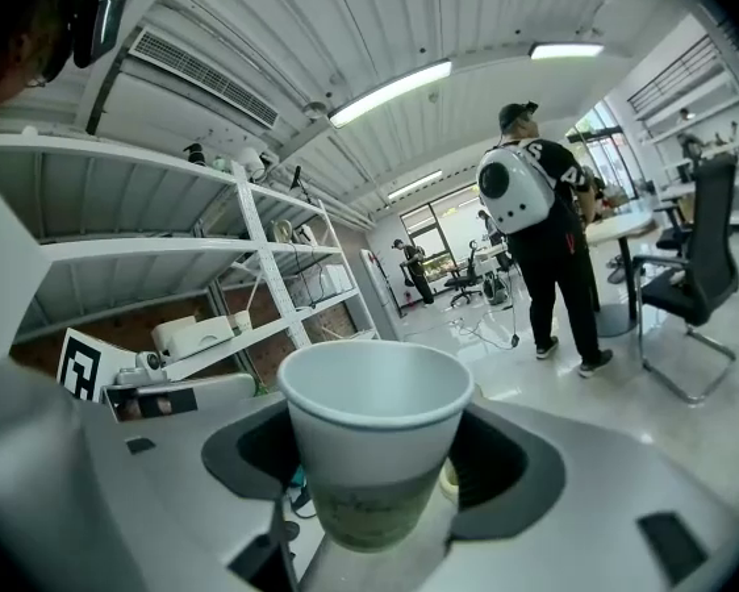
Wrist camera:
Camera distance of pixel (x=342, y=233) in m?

3.95 m.

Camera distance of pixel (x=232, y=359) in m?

1.14 m.

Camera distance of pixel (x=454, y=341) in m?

2.17 m.

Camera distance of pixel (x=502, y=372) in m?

1.26 m.

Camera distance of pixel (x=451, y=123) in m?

2.36 m.

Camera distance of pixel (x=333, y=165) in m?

2.61 m.

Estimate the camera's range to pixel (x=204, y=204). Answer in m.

Depth: 0.94 m.

